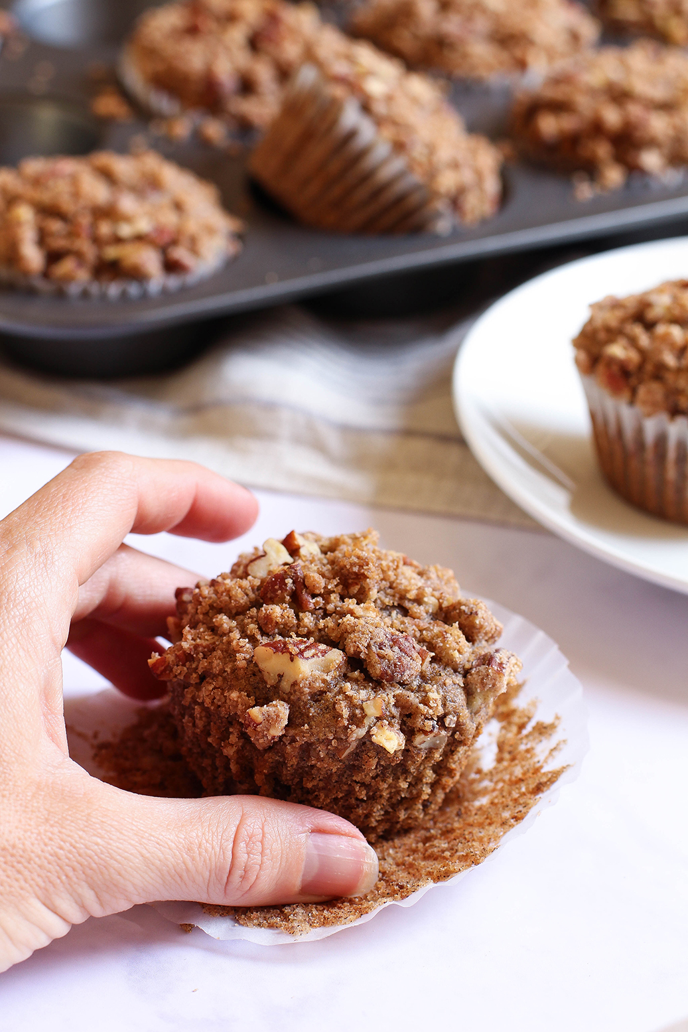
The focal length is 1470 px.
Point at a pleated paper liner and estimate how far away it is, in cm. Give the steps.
Position in the image: (407, 859)
Edges: (90, 772), (576, 768)
Apparent size = √((576 − 90)² + (772 − 768)²) = 486 px
True size ≈ 10.0 cm
Depth = focal length × true size ÷ apparent size = 1470 × 10.0 ÷ 486 = 30.2 cm
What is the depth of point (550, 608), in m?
0.37
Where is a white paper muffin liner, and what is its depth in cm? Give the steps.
Position in the image: (535, 686)
Edges: (94, 773), (585, 711)
Apparent size = √((585 − 94)² + (773 − 711)²) = 495 px
True size ≈ 10.6 cm
Depth = focal length × true size ÷ apparent size = 1470 × 10.6 ÷ 495 = 31.5 cm
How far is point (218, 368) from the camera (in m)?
0.46
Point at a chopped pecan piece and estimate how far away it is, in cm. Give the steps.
Position in the image: (295, 660)
Edges: (256, 662), (344, 658)
Apparent size = √((344 − 256)² + (662 − 658)²) = 88 px
True size ≈ 1.6 cm
Depth = focal length × true size ÷ apparent size = 1470 × 1.6 ÷ 88 = 26.7 cm
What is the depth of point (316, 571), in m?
0.29
